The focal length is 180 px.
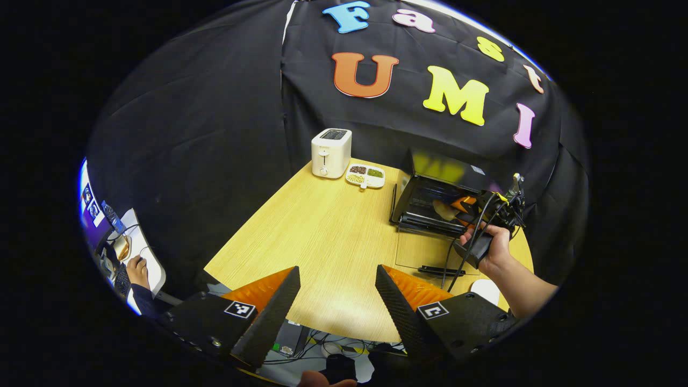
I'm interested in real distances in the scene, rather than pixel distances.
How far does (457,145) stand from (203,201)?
1.158 m

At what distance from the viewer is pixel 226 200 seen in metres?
0.635

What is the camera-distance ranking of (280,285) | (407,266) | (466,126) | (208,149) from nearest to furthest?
1. (280,285)
2. (407,266)
3. (208,149)
4. (466,126)

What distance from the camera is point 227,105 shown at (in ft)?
1.426

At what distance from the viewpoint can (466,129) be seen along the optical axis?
0.588 meters

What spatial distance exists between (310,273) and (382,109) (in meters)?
0.762

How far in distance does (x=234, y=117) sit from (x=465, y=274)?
3.152 feet

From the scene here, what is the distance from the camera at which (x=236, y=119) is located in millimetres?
507

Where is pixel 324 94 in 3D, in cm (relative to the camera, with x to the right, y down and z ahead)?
(-8.7, -55.4, 66.2)

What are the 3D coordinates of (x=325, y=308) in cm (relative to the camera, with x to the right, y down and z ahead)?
(-3.3, 24.4, 27.2)

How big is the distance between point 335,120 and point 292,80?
322 millimetres

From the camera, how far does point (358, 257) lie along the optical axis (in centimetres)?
37.6

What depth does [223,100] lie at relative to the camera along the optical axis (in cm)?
41.0

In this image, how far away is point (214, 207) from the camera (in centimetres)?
58.9

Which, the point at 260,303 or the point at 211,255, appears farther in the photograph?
the point at 211,255

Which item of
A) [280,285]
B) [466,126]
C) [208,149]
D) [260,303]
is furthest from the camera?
[466,126]

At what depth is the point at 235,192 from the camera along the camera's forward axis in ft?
2.183

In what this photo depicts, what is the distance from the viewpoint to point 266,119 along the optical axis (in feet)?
2.086

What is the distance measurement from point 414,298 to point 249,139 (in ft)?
2.555

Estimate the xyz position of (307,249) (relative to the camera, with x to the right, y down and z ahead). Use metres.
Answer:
(-0.083, 0.134, 0.381)

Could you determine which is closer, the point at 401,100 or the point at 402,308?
the point at 402,308

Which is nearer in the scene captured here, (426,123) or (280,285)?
(280,285)

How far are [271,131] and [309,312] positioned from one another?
0.790 metres
